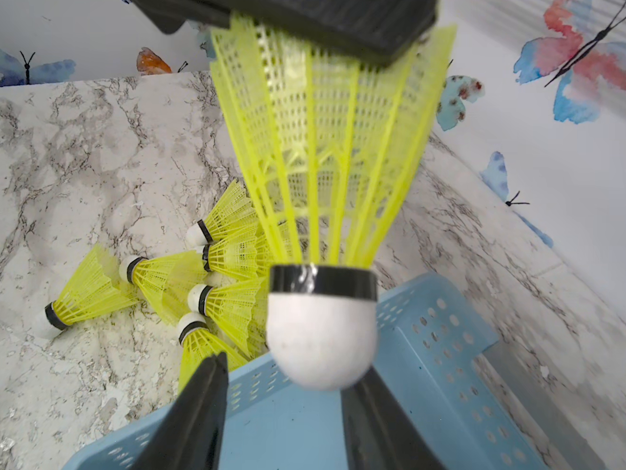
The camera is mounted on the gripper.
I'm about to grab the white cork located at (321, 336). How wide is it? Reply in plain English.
Somewhere near 1.0 inches.
